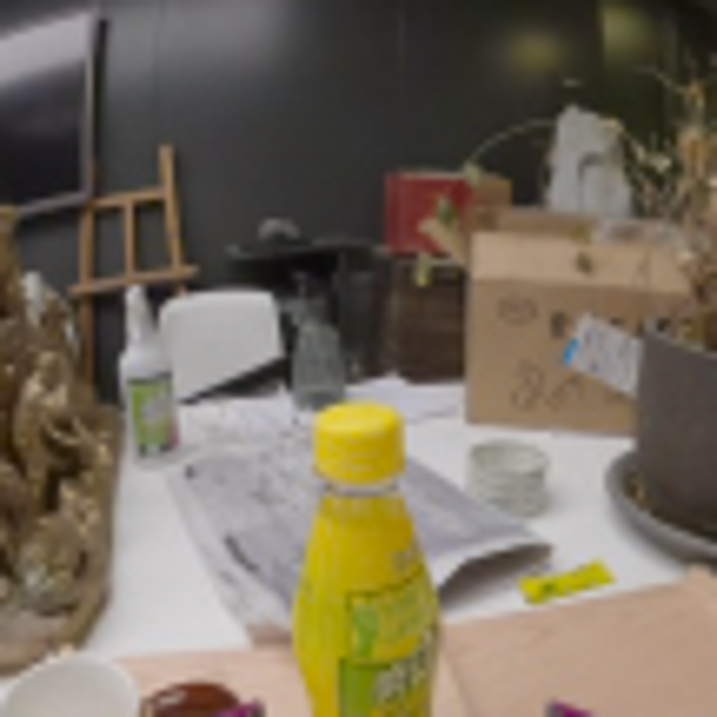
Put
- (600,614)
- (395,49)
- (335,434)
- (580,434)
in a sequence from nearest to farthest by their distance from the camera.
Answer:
(335,434)
(600,614)
(580,434)
(395,49)

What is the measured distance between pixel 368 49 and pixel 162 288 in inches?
52.12

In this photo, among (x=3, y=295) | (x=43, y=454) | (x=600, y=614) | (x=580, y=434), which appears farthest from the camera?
(x=580, y=434)

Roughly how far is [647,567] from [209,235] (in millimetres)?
2136

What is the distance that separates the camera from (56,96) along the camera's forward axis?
1938 millimetres

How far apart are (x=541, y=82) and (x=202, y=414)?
2.38 m

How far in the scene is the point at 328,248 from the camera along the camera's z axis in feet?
6.55

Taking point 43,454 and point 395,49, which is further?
point 395,49

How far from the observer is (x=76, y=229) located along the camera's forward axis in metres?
2.16

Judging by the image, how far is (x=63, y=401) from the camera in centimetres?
51.6

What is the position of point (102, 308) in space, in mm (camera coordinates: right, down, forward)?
(-1042, -251, 2228)

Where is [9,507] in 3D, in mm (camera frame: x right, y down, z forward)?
(-310, 111, 432)

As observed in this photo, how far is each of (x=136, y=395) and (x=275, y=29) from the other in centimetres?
207.1

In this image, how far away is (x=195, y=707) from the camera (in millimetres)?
251

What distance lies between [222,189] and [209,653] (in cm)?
213.8

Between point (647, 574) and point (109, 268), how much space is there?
2267mm

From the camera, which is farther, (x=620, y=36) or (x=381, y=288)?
(x=620, y=36)

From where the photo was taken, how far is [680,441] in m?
0.47

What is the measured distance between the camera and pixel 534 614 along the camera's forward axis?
1.353ft

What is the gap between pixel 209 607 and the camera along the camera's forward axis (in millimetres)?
442

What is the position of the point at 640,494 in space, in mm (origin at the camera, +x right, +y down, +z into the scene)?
(300, 134, 556)

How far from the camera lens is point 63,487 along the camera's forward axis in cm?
54.4
